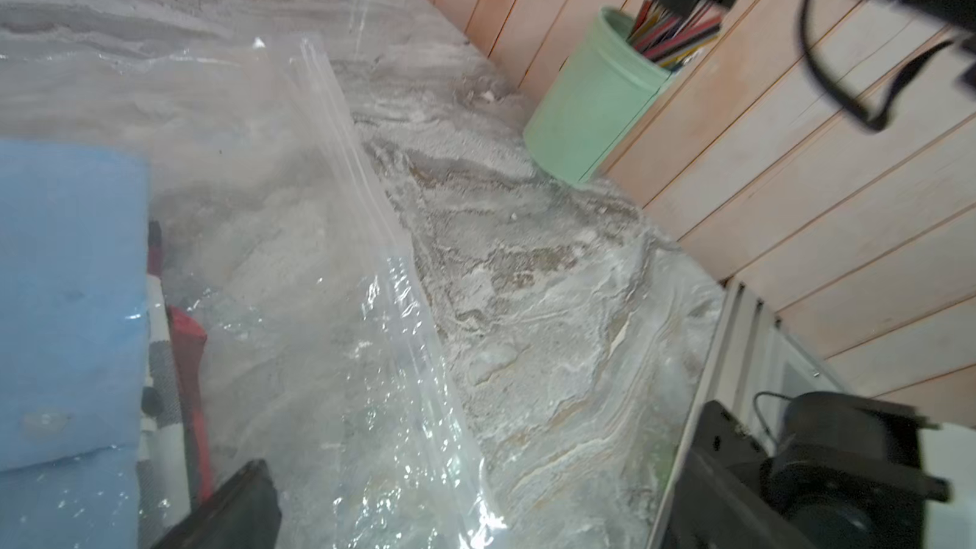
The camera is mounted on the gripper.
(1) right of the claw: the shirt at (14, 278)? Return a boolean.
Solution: false
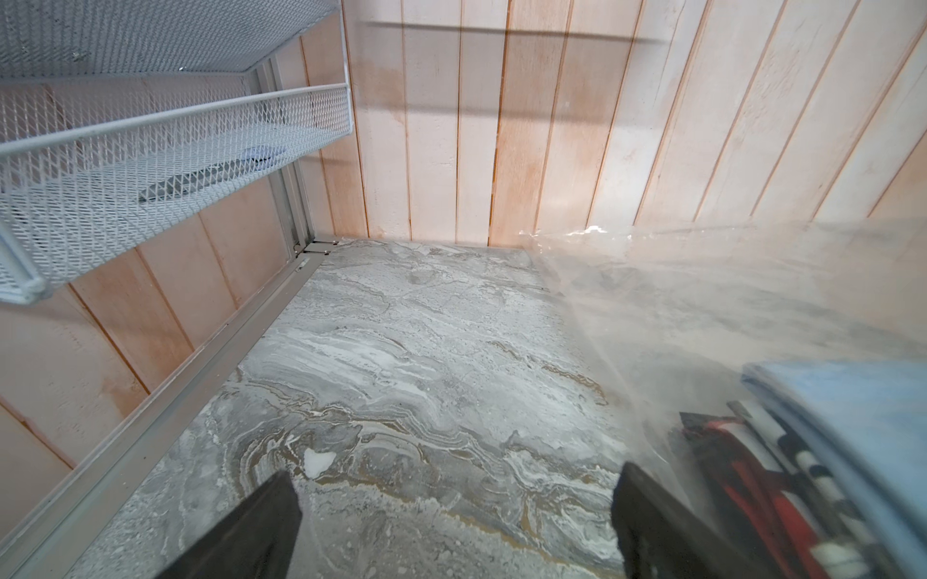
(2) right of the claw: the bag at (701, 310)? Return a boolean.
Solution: true
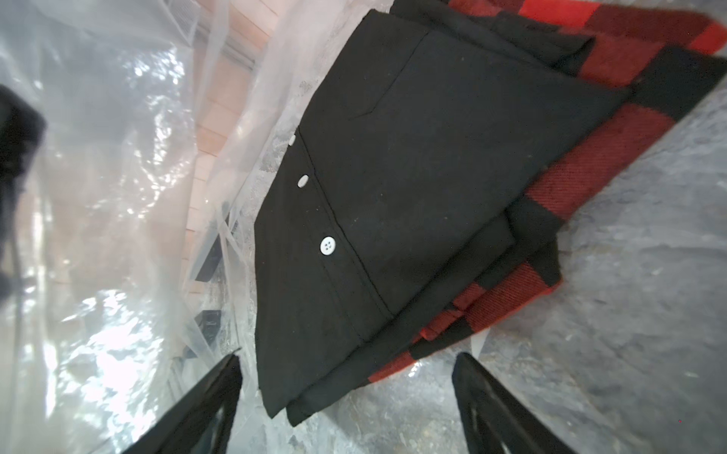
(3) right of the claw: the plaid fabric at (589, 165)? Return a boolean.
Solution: true
